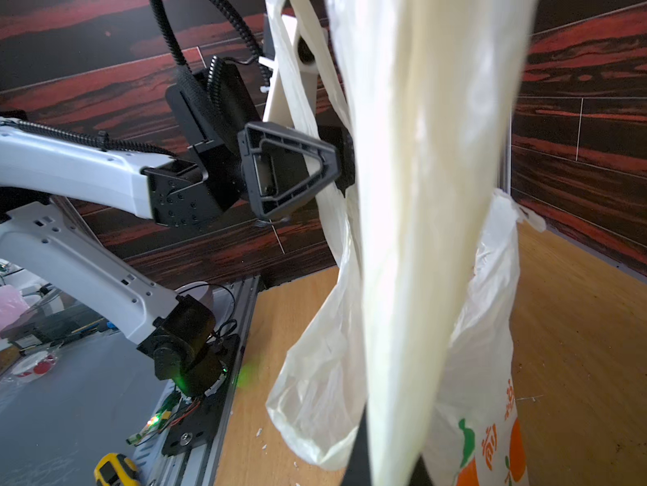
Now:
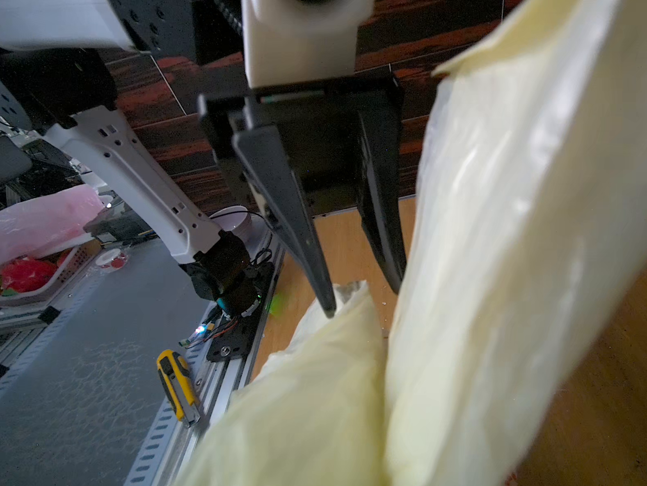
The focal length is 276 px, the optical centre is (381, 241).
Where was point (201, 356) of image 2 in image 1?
[154, 452]
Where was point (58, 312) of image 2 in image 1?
out of view
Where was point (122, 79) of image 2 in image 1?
hidden
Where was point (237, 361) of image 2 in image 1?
[200, 449]
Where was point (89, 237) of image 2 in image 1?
[5, 344]
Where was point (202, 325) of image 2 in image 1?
[156, 416]
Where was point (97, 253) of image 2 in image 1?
[13, 362]
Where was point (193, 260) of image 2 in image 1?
[152, 329]
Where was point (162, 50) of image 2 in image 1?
moved
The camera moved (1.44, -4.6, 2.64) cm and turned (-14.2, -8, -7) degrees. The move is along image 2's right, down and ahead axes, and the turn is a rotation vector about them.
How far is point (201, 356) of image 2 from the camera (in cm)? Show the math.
In image 1: (154, 452)
Lens distortion: small, but non-square pixels can throw off triangulation
Depth ≈ 46.3 cm
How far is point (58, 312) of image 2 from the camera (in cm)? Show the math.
In image 1: out of view, so can't triangulate
Depth ≈ 61.5 cm
